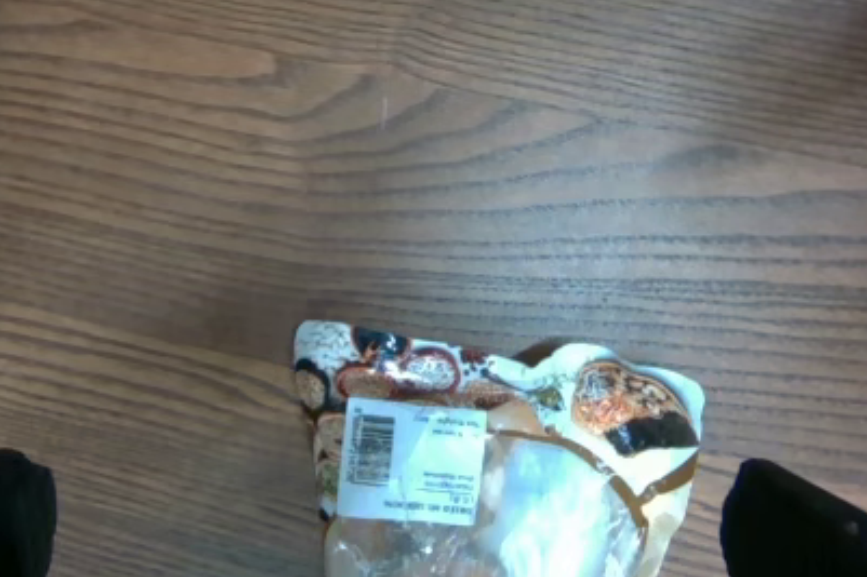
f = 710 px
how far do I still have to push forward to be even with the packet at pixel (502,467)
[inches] 4.6 inches.
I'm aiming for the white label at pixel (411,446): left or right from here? Right.
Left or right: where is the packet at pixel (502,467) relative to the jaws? Right.
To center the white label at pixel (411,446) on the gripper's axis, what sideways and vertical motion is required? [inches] 0.4 inches to the right, 3.8 inches down.
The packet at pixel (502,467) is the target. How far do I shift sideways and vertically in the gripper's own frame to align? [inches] 1.7 inches to the right, 4.2 inches down.
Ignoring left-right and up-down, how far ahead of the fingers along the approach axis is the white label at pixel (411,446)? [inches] 4.6 inches.
